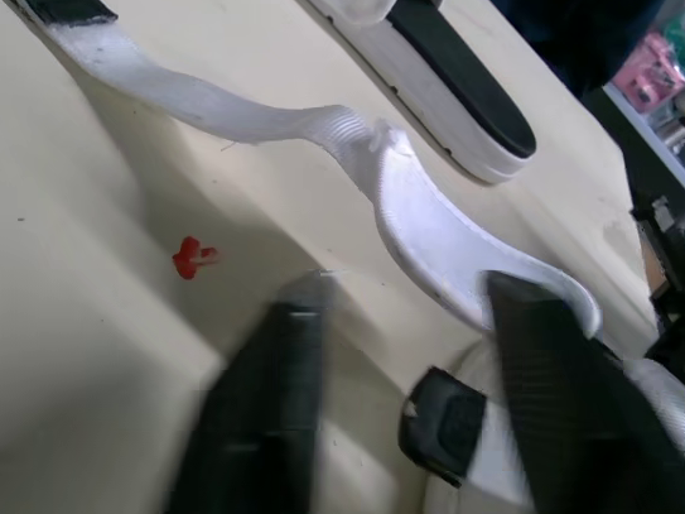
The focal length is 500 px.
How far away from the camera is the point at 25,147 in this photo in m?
0.120

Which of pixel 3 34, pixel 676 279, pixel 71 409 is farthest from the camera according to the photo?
pixel 676 279

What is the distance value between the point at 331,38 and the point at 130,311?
19.1 centimetres

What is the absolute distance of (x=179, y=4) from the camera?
188 mm

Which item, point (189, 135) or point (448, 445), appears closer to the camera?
point (448, 445)

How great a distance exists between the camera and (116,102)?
14.3 centimetres

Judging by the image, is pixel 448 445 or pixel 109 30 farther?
pixel 109 30

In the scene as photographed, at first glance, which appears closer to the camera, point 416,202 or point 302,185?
point 416,202

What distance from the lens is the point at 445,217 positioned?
0.395 ft

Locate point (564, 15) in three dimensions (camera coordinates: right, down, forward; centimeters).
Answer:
(36.6, -39.7, 78.8)

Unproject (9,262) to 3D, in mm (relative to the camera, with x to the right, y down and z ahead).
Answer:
(-69, 1, 105)

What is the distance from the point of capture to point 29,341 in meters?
0.099

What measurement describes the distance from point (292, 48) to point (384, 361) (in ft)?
0.493

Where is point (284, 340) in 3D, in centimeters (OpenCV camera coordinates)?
(-0.9, 1.3, 7.6)

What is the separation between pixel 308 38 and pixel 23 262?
177 mm

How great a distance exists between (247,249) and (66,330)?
0.173ft

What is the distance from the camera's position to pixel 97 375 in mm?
103

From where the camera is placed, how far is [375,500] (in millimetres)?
125

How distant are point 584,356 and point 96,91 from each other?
0.461 ft

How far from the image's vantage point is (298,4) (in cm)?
24.9

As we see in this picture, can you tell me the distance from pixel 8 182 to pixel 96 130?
0.029 metres

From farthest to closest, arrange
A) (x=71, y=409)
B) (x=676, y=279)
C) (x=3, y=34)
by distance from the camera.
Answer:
(x=676, y=279)
(x=3, y=34)
(x=71, y=409)

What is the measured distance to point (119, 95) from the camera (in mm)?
145
